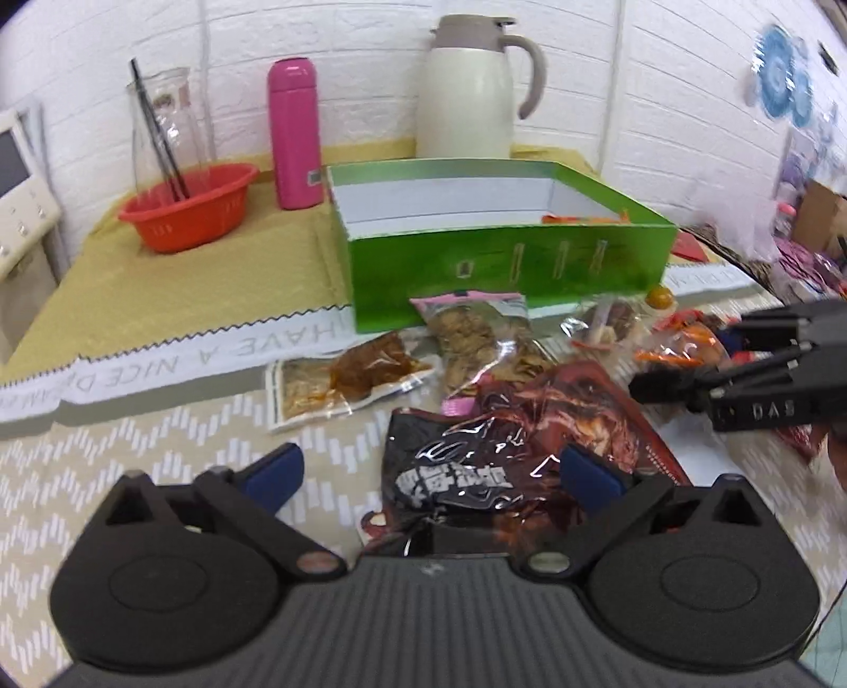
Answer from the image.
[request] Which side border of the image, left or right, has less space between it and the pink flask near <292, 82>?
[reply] left
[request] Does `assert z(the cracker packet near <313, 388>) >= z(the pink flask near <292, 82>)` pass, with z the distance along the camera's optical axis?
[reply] no
